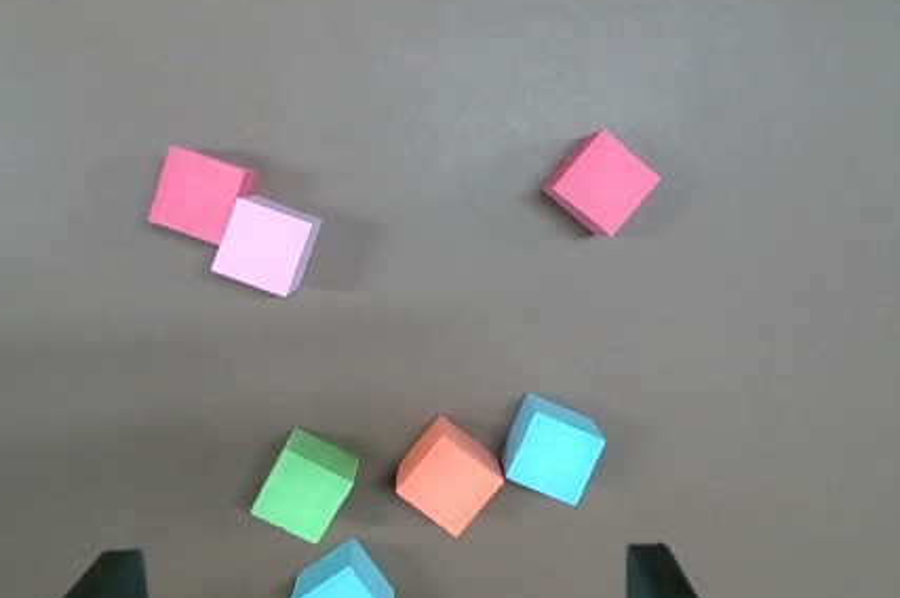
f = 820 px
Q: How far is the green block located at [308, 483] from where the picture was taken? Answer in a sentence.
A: The picture puts the green block located at [308, 483] at a depth of 63.1 centimeters.
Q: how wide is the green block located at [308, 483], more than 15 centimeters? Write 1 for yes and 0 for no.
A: 0
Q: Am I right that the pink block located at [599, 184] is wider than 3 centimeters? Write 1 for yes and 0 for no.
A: 1
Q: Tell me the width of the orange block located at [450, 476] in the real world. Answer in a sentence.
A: Measured across, the orange block located at [450, 476] comes to 6.9 centimeters.
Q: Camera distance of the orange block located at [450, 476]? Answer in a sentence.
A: Along the camera's viewing axis, the orange block located at [450, 476] is 63.4 centimeters out.
